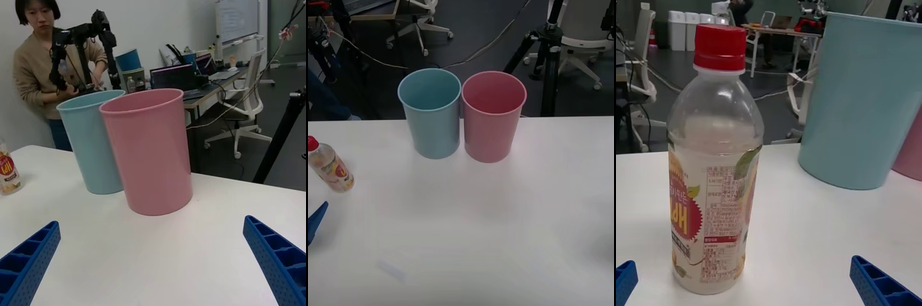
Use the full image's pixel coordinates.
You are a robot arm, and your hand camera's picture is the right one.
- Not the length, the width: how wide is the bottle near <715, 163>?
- 6.3 cm.
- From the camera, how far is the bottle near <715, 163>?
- 18.2 cm.
